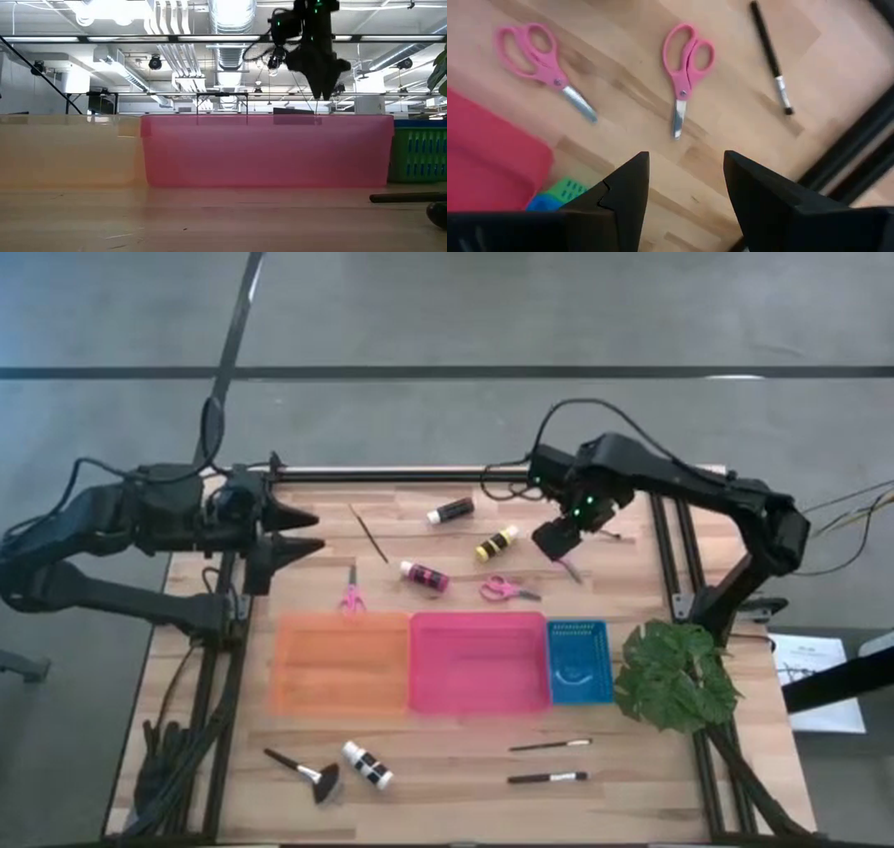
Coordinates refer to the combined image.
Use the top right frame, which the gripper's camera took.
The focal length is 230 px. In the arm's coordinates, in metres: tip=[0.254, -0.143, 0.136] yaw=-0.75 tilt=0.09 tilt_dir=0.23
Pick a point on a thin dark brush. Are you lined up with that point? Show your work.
Thin dark brush: pixel (769, 52)
Spot straight below the gripper: (672, 102)
Error right in the image ≈ 0.107 m
Error up in the image ≈ 0.054 m
Image right, in the arm's axes = (cos(yaw), sin(yaw)) = (cos(-0.75), sin(-0.75)) = (0.732, -0.682)
Image up, in the arm's axes = (-sin(yaw), cos(yaw)) = (0.682, 0.732)
Move = error right × image right + error up × image up = 0.107 × (0.732, -0.682) + 0.054 × (0.682, 0.732) = (0.115, -0.033) m
Goal = tip + move = (0.254, -0.143) + (0.115, -0.033) = (0.369, -0.176) m
Length of the move = √(0.115² + (-0.033)²) = 0.120 m
Lined up (within 0.02 m)? 0.120 ≥ 0.02, so no
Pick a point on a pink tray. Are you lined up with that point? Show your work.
Pink tray: pixel (489, 161)
Spot straight below the gripper: (672, 102)
Error right in the image ≈ -0.210 m
Error up in the image ≈ -0.064 m
Image right, in the arm's axes = (cos(yaw), sin(yaw)) = (cos(-0.75), sin(-0.75)) = (0.732, -0.682)
Image up, in the arm's axes = (-sin(yaw), cos(yaw)) = (0.682, 0.732)
Move = error right × image right + error up × image up = -0.210 × (0.732, -0.682) + (-0.064) × (0.682, 0.732) = (-0.197, 0.096) m
Goal = tip + move = (0.254, -0.143) + (-0.197, 0.096) = (0.057, -0.047) m
Length of the move = √((-0.197)² + 0.096²) = 0.219 m
Lined up (within 0.02 m)? 0.219 ≥ 0.02, so no
